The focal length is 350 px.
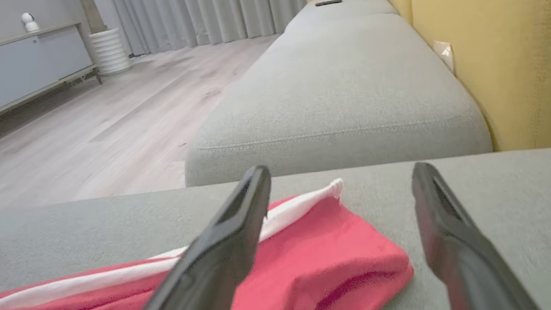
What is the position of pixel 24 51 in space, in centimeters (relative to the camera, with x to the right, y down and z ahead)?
(-157.6, -65.7, 247.1)

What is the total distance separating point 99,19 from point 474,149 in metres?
3.634

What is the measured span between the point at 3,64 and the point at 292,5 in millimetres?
2369

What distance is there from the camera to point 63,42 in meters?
2.776

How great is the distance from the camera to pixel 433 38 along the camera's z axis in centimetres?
100.4

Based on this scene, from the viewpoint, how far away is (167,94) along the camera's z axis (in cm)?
237.8

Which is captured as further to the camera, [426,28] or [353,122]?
[426,28]

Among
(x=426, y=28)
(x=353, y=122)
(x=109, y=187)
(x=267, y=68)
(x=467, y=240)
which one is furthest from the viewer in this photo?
(x=109, y=187)

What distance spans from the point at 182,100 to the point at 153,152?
668 mm

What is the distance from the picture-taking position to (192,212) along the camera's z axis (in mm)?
394

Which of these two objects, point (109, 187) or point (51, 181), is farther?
point (51, 181)

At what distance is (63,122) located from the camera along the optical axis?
2327mm

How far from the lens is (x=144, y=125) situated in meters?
1.937

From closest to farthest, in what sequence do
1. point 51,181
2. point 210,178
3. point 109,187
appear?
point 210,178, point 109,187, point 51,181

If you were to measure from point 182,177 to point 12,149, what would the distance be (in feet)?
4.272

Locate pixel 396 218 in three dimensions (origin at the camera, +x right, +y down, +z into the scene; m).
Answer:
(0.107, 0.056, 0.301)

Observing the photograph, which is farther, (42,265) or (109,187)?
(109,187)

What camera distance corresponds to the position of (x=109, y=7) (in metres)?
3.780

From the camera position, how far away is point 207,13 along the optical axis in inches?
147.71

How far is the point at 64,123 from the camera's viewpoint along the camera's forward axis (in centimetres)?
229.1

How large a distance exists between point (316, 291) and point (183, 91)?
228.1 centimetres

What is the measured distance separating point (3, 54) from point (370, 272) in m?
2.768

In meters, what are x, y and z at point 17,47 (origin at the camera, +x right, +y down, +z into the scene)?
(-1.592, -0.672, 2.429)
